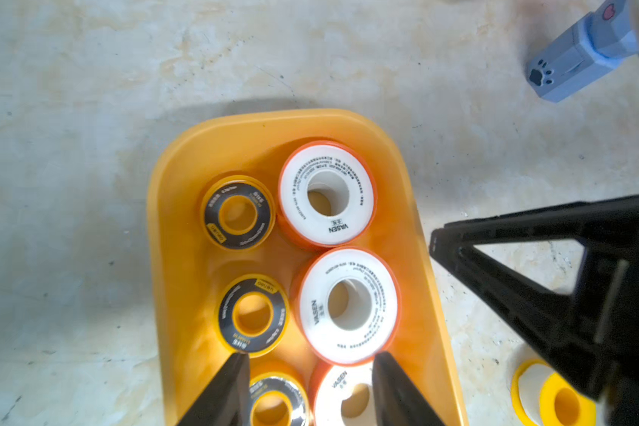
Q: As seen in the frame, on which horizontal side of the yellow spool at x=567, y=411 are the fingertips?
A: left
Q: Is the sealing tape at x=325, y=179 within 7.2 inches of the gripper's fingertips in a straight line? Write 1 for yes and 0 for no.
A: 1
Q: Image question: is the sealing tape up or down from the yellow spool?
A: up
